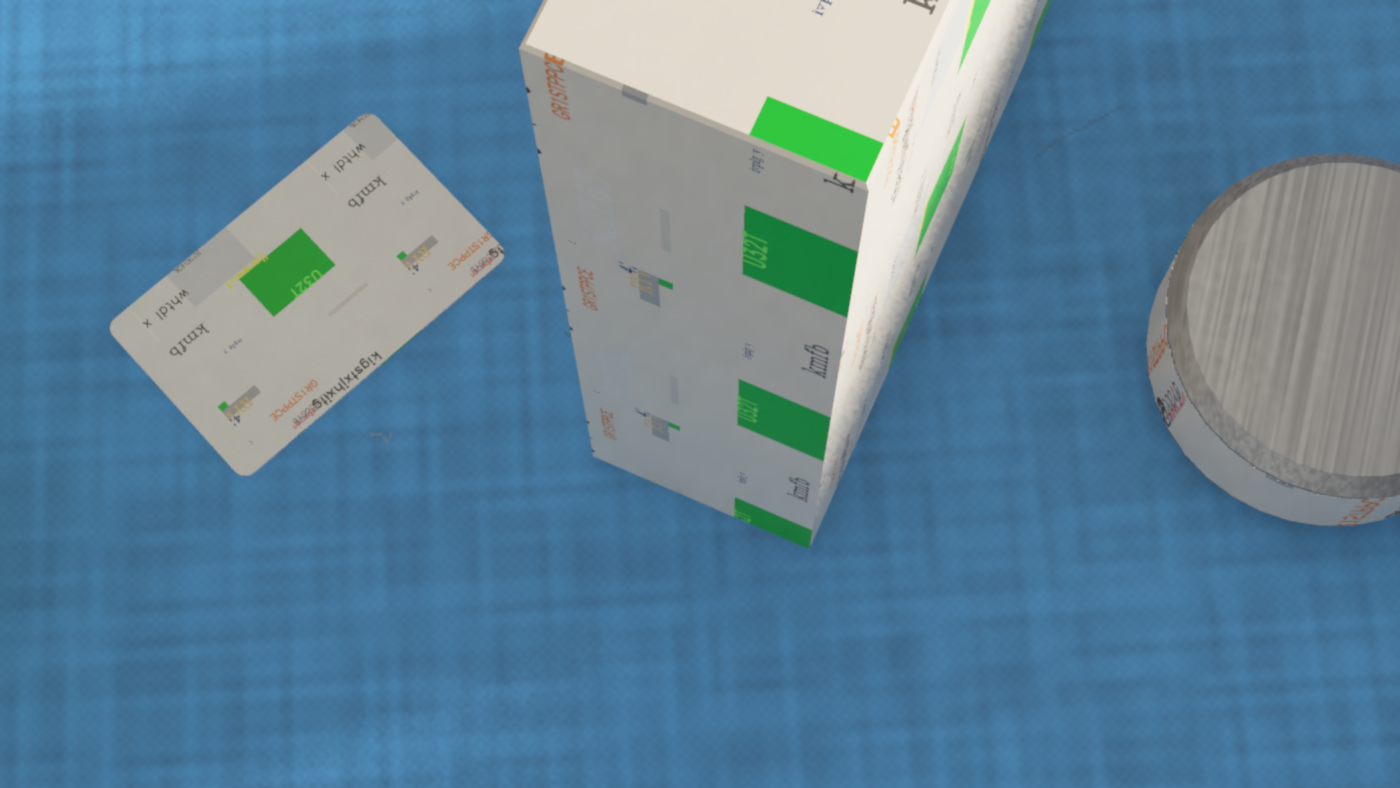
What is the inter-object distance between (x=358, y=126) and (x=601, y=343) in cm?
14.7

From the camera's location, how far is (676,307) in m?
0.436

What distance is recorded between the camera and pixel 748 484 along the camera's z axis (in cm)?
53.3

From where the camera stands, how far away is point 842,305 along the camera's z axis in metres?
0.397

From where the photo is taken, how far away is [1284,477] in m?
0.537

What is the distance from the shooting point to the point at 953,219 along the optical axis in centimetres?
58.2

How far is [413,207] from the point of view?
0.591 metres

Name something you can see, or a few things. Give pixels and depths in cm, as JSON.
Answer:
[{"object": "card", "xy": [306, 293], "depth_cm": 58.4}]

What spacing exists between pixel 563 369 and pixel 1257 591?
0.577 ft

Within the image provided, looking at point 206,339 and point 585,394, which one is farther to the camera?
point 206,339

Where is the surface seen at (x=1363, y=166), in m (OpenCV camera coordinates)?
(0.157, -0.054, 0.556)

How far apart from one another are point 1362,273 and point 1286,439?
45 millimetres

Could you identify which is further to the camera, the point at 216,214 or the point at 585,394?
the point at 216,214

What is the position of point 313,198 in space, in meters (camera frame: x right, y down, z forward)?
(-0.097, -0.049, 0.592)

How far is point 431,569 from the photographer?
0.564 meters

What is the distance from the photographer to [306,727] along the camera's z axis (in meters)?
0.553

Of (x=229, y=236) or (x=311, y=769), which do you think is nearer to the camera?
(x=311, y=769)

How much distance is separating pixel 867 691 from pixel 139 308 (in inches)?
7.98
